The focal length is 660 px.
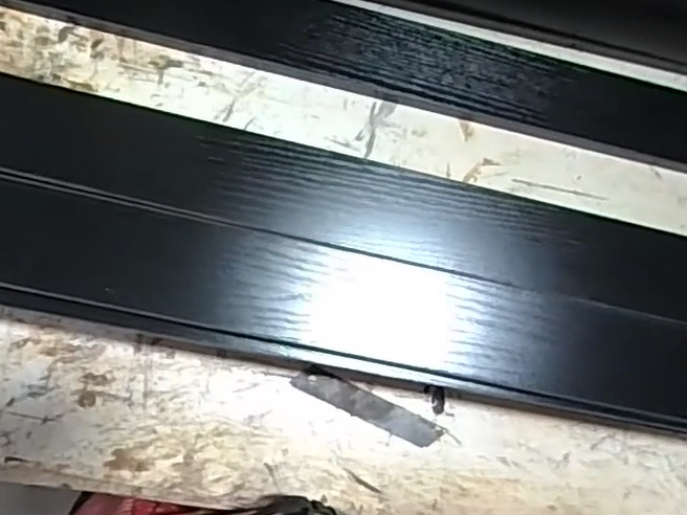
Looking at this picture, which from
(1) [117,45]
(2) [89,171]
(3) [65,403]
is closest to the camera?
(3) [65,403]

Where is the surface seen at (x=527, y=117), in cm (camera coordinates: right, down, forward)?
(12.5, -9.5, 46.0)

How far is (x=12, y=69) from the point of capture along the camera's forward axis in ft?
1.347

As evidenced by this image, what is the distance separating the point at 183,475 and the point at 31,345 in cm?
12.0

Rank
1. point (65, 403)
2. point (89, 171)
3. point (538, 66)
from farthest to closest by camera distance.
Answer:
point (89, 171) > point (538, 66) > point (65, 403)

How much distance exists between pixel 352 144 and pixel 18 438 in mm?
276

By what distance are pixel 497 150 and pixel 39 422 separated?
0.345m

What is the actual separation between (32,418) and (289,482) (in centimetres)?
15.8

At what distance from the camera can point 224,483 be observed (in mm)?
395

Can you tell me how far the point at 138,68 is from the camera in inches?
16.81

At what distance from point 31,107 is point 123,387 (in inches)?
13.44

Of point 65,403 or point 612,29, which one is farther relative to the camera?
point 612,29

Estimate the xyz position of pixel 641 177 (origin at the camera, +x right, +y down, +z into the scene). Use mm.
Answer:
(212, -57, 483)

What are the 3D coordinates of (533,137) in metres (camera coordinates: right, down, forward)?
(0.131, -0.083, 0.467)

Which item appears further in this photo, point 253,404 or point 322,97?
point 322,97

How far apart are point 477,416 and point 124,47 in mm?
330

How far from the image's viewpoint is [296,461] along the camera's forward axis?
0.405 metres

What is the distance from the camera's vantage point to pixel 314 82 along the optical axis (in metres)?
0.449

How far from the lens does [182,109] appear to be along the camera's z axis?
1.402 feet

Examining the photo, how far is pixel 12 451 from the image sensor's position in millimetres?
377

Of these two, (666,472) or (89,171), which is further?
(89,171)

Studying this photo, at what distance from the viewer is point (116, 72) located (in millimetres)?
424

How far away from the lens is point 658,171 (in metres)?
0.485
